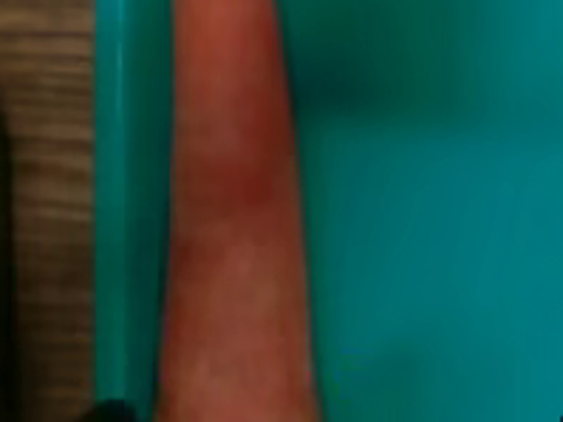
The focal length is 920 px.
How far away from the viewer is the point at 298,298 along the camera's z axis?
0.144 metres

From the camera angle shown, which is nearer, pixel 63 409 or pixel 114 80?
pixel 114 80

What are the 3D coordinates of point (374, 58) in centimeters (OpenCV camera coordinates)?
(1.5, -2.5, 14.7)

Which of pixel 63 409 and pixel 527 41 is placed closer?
pixel 527 41

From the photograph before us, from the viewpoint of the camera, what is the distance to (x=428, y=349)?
0.156 metres

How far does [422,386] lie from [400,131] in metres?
0.044

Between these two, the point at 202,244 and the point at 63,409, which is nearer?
the point at 202,244

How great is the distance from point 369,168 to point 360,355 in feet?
0.105

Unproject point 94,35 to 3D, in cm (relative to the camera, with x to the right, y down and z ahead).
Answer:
(-2.8, -2.7, 14.2)

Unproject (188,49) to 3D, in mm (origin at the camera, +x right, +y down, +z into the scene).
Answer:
(-14, -24, 138)

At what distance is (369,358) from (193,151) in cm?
4.8

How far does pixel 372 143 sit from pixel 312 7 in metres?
0.024

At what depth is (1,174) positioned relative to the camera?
160 millimetres

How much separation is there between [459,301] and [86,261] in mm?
65

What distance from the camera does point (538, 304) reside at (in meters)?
0.151

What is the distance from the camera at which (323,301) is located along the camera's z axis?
6.21 inches

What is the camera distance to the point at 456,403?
0.157 meters

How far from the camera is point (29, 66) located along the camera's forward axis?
0.527ft

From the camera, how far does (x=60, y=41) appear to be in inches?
6.25

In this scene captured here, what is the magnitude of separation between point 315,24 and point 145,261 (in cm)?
4.7

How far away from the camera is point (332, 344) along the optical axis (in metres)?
0.159
